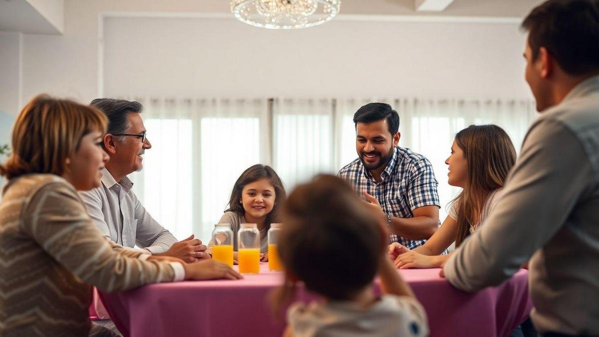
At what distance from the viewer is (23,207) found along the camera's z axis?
4.98 ft

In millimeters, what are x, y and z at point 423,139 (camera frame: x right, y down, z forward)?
(1251, -293, 6254)

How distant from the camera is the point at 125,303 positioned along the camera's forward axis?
172 cm

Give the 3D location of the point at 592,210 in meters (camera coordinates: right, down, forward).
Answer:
(0.64, 0.09, 1.36)

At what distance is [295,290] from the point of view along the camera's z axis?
123 cm

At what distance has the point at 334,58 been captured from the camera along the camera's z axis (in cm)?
619

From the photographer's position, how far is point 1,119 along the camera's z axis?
211 inches

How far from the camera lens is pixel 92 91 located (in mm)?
5641

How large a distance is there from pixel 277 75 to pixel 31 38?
90.5 inches

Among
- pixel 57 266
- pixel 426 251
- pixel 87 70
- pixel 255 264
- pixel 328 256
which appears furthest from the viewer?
pixel 87 70

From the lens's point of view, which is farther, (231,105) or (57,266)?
(231,105)

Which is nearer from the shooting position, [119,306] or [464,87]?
[119,306]

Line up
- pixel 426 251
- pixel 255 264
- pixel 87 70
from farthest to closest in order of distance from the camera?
pixel 87 70 > pixel 426 251 > pixel 255 264

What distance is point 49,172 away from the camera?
5.31 ft

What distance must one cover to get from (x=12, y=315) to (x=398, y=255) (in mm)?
1209

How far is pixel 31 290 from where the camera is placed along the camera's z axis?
1552mm

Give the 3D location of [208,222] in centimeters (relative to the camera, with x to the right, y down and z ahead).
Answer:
(-89, 54, 609)

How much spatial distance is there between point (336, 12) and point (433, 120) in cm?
297

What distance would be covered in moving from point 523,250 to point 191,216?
497 centimetres

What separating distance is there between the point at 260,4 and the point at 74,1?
288 cm

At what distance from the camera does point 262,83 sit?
6.13 metres

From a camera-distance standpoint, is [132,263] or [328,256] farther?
[132,263]

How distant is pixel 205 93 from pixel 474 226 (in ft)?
13.4
